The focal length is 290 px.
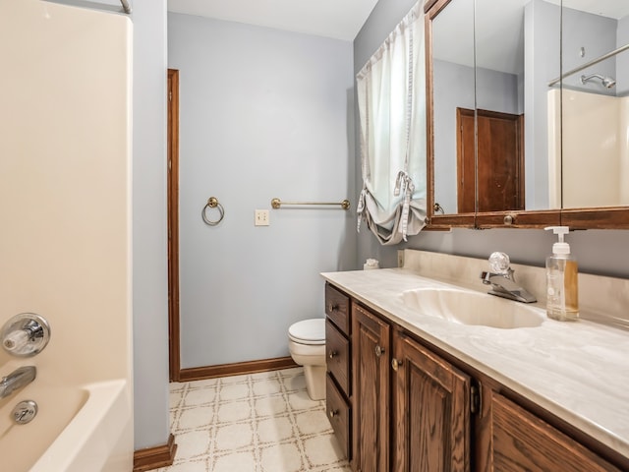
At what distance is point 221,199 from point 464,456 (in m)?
1.97

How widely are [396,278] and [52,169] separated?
142 centimetres

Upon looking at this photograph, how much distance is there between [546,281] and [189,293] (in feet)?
6.64

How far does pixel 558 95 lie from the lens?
0.87 metres

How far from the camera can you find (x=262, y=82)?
2205mm

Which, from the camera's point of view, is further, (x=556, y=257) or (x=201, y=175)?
(x=201, y=175)

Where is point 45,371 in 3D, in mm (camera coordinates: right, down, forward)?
(-926, 466, 1012)

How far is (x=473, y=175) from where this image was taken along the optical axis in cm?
123

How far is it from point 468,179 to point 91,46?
60.5 inches

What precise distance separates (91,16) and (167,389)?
1.56 m

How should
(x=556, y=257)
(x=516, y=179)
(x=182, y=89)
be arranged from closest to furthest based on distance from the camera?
(x=556, y=257)
(x=516, y=179)
(x=182, y=89)

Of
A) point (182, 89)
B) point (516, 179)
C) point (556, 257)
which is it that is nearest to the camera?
point (556, 257)

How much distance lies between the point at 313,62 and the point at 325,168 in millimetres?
829

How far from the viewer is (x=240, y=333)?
221 centimetres

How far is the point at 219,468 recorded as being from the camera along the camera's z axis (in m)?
1.35

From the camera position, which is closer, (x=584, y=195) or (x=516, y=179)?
(x=584, y=195)

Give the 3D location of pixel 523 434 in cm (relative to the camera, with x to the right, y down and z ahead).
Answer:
(34, 33, 48)

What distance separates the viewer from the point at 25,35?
1010 millimetres

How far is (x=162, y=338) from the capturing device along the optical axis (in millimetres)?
1362

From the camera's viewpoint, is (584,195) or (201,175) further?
(201,175)

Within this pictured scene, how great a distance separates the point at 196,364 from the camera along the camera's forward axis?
2.13 metres

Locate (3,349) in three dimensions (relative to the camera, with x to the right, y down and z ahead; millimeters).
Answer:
(-1033, 377, 975)

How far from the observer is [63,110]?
104 centimetres
